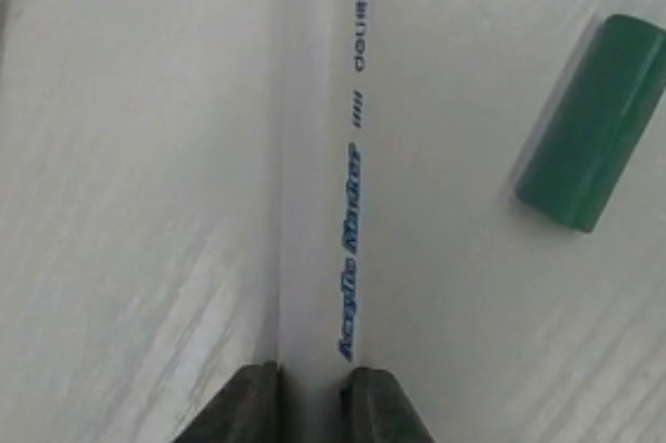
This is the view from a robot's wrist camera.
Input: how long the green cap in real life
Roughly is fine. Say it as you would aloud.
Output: twenty-nine millimetres
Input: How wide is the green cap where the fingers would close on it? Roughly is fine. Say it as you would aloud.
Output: twelve millimetres
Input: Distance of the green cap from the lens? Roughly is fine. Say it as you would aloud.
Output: one hundred twenty-nine millimetres
